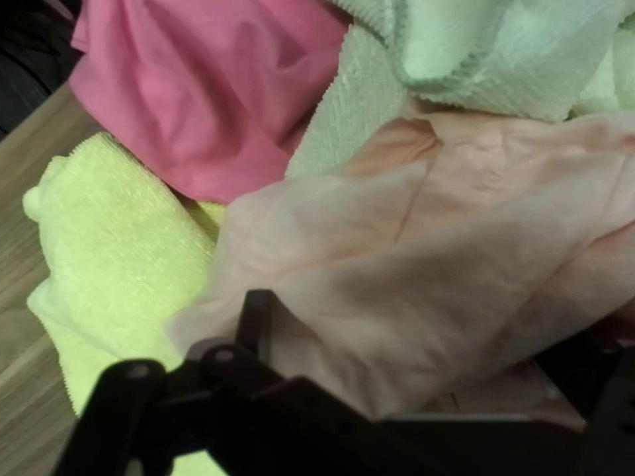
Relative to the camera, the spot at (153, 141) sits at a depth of 218 millimetres.
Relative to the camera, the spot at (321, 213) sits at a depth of 156 millimetres.
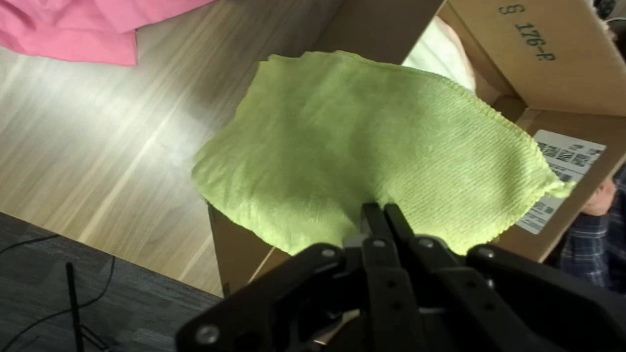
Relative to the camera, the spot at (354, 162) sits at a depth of 182 millimetres.
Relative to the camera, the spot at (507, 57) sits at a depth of 533 millimetres.
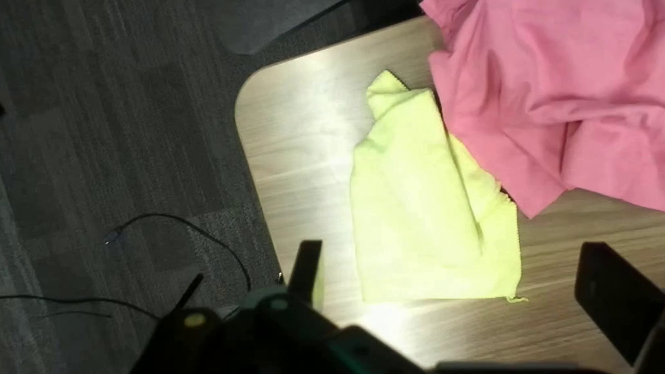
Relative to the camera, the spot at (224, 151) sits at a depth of 1269 millimetres.
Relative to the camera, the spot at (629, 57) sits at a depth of 397 millimetres.
